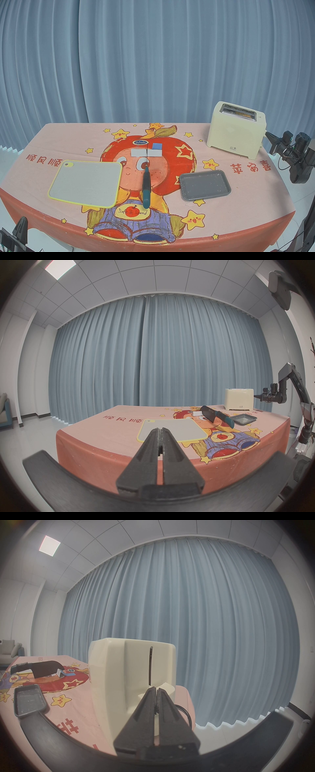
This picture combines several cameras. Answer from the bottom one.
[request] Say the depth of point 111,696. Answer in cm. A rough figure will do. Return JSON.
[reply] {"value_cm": 7}
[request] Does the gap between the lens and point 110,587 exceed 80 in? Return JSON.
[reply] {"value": false}
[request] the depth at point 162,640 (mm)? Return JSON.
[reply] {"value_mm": 824}
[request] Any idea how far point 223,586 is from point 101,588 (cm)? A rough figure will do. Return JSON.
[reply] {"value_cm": 187}
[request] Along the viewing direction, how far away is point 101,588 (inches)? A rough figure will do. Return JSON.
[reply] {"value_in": 47}
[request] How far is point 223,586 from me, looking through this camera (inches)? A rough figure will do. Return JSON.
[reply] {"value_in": 26}
